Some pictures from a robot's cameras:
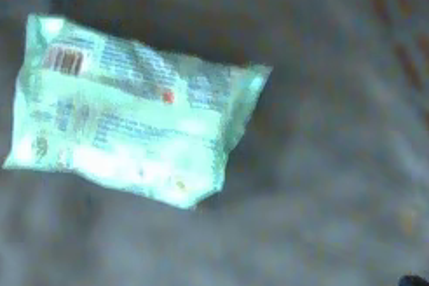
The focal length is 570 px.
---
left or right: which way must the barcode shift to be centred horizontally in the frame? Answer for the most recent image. right
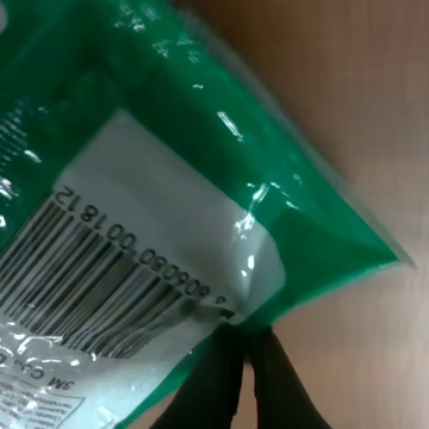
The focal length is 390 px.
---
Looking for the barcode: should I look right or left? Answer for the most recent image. left
